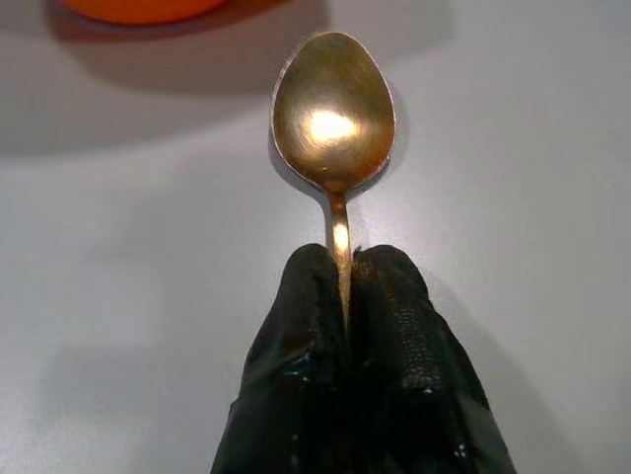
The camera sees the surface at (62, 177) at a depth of 12 cm.
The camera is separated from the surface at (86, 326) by 10 cm.
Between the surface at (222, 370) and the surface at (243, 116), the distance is 8 cm.
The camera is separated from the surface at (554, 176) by 12 cm.
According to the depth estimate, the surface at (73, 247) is 11 cm from the camera.
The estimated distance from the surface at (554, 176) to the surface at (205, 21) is 14 cm.
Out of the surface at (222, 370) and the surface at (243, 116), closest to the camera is the surface at (222, 370).
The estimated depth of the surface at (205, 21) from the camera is 15 cm.
